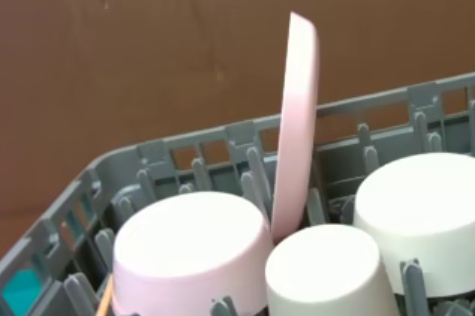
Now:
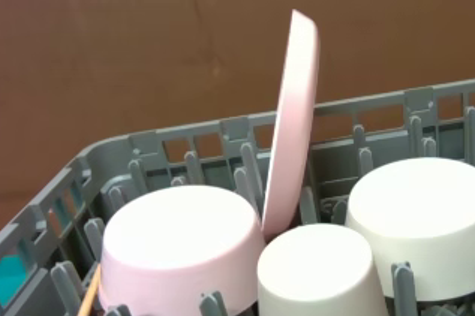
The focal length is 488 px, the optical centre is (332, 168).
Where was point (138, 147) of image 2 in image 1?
[146, 157]
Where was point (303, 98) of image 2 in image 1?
[305, 99]
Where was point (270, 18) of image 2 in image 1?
[271, 21]
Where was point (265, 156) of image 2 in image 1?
[272, 159]
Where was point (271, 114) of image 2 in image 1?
[276, 117]
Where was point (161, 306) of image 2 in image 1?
[173, 313]
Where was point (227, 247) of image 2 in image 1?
[236, 252]
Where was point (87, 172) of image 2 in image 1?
[97, 184]
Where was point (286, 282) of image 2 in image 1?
[295, 284]
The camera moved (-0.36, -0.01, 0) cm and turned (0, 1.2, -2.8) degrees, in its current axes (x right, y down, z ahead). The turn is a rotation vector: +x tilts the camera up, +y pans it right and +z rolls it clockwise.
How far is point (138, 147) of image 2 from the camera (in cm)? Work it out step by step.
Match in image 1: (146, 157)
Lens distortion: small
Without the rotation = (146, 157) rotated by (0, -1.2, 2.8) degrees = (135, 148)
Disparity in x = 135 - 138 = -3 px, too small to triangulate
Depth ≈ 49.4 cm
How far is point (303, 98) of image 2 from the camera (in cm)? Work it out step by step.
Match in image 1: (305, 99)
Lens distortion: small
Without the rotation = (305, 99) rotated by (0, -1.2, 2.8) degrees = (298, 97)
Disparity in x = 298 - 303 = -5 px, too small to triangulate
Depth ≈ 31.0 cm
